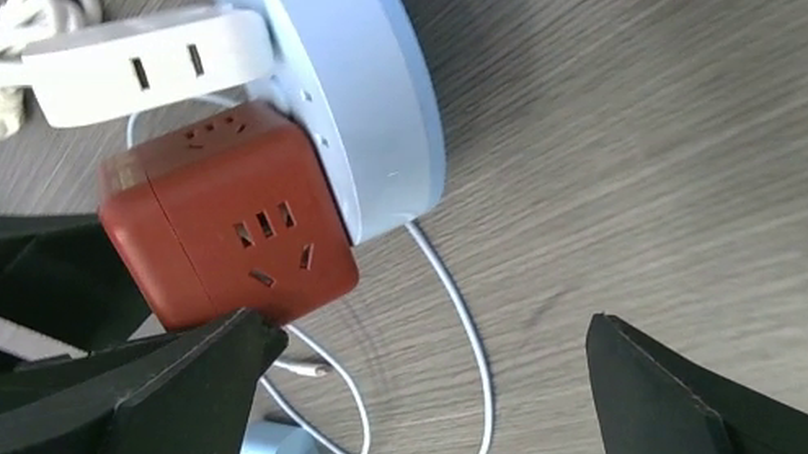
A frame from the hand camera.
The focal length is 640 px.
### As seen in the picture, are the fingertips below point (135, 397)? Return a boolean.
False

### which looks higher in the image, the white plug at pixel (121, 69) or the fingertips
The white plug at pixel (121, 69)

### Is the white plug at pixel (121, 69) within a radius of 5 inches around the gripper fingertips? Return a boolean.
True

